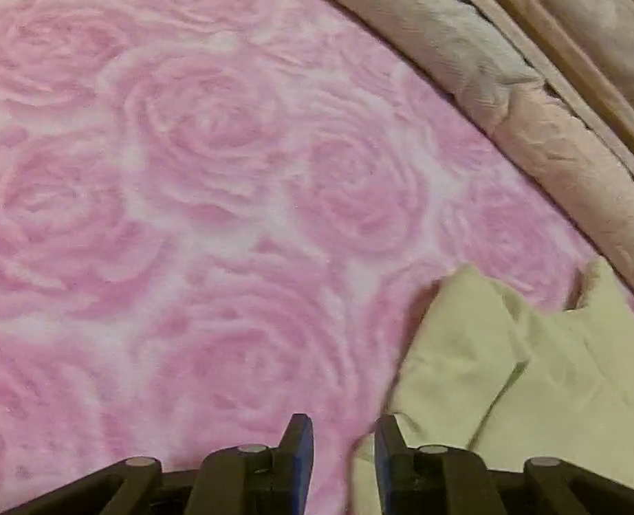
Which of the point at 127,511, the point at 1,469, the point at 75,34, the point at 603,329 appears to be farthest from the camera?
the point at 603,329

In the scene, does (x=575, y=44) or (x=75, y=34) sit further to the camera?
(x=575, y=44)

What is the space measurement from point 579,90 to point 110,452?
0.472 m

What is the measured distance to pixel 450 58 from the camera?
0.427 metres

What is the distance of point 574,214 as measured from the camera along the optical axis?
1.477 ft

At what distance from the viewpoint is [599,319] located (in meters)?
0.384

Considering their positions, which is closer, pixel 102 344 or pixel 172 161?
pixel 102 344

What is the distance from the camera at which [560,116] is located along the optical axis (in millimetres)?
426

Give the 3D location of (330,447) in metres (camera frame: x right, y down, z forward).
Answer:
(0.006, 0.090, 0.230)

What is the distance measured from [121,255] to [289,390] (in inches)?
4.01

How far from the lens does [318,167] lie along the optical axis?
32.4 cm

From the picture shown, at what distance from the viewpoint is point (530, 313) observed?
0.325m

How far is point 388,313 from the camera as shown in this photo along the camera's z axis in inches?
11.45

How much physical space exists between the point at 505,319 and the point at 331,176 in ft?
0.474

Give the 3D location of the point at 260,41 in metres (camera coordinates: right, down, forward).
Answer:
(-0.045, -0.166, 0.365)

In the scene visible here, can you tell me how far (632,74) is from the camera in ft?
1.295

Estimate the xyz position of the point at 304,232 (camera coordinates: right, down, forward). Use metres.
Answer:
(-0.007, -0.015, 0.291)

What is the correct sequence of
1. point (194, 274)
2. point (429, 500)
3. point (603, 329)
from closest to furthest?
point (429, 500) < point (194, 274) < point (603, 329)

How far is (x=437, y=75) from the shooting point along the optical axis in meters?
0.442

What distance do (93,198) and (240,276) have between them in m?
0.085

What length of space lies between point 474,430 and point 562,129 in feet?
0.991

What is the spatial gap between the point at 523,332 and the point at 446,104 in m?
0.234

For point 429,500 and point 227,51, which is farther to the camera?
point 227,51
